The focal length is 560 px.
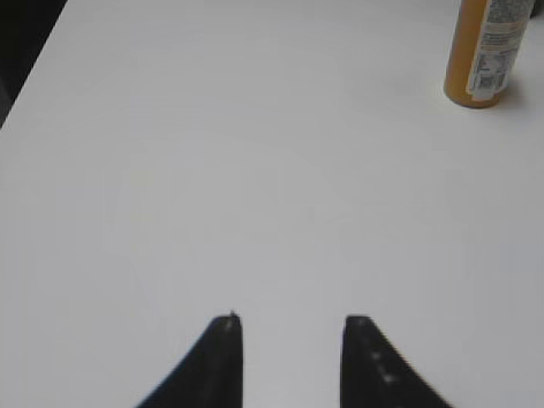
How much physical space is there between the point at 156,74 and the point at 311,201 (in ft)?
0.802

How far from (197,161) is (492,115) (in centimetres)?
26.4

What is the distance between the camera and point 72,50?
638mm

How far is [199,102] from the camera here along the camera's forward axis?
55.6cm

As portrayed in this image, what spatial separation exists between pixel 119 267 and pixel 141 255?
0.061 ft

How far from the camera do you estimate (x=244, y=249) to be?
1.418 ft

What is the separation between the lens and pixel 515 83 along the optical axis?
1.721ft

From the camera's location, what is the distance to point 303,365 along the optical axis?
36.6 centimetres

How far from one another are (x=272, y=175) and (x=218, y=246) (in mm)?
83

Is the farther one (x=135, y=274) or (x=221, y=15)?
(x=221, y=15)

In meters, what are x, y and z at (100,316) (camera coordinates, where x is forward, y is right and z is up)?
(0.406, -0.122, -0.080)

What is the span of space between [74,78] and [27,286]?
0.261 meters

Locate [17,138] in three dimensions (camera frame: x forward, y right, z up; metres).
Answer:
(0.546, -0.241, 0.062)

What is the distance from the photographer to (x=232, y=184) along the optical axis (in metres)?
0.478

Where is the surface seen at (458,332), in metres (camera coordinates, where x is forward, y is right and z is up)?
(0.370, 0.122, -0.084)

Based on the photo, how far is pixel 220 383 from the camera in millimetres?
90

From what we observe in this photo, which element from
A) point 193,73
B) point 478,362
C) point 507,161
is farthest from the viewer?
point 193,73

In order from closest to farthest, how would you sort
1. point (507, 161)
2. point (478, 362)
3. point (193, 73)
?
point (478, 362)
point (507, 161)
point (193, 73)

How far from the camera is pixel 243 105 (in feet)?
1.788

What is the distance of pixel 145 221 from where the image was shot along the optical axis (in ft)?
1.511

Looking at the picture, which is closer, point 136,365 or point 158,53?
point 136,365

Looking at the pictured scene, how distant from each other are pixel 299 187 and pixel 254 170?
4.5 centimetres

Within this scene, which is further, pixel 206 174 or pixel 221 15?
pixel 221 15
